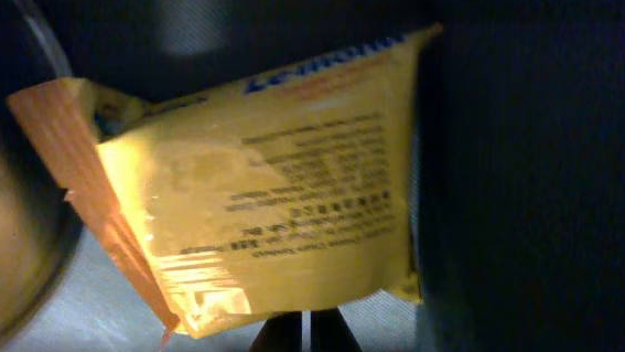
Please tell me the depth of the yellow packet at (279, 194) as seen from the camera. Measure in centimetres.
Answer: 6.0 cm
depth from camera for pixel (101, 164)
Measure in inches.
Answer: 2.5 in
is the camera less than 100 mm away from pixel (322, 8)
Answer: yes
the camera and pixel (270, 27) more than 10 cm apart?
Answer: no
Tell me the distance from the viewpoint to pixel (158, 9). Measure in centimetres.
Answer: 7.7 cm
